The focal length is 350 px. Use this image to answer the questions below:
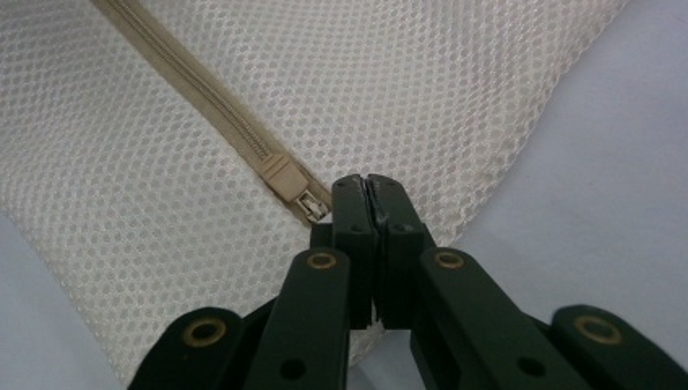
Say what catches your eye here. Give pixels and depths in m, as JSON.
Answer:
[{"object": "zipper slider", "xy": [289, 174], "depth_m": 0.104}]

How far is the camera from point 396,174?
105 mm

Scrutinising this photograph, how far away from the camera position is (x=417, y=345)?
7.4cm

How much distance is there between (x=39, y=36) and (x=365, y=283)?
0.544 feet

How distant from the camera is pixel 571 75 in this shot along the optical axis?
11.8cm

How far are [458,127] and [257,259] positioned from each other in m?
0.072

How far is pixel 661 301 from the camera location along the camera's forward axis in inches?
3.79

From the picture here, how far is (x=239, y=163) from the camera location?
4.38 inches

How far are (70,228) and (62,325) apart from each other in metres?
0.045

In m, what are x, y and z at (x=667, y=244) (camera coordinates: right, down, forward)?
(0.094, 0.015, 0.102)

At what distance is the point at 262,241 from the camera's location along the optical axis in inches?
3.94

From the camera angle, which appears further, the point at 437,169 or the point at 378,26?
the point at 378,26

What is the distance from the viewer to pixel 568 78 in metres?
0.117

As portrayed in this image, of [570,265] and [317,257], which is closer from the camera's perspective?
[317,257]

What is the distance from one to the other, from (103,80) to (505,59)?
15.0 cm

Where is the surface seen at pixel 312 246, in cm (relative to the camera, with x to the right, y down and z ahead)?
(-0.8, 1.3, 8.6)

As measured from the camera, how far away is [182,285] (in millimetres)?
100

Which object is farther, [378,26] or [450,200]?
[378,26]
